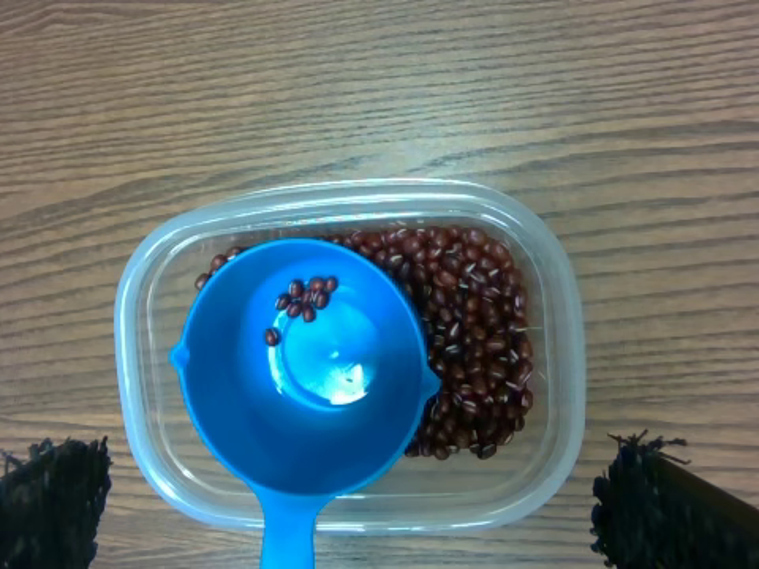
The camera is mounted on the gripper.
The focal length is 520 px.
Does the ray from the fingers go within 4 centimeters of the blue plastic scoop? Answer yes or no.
no
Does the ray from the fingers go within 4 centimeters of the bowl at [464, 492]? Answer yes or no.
no
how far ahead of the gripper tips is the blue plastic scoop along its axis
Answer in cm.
That'd be 10.6 centimeters.
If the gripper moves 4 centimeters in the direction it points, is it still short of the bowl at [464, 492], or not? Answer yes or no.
yes
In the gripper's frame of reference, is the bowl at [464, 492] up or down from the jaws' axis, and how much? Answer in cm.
It's 7.7 centimeters down.
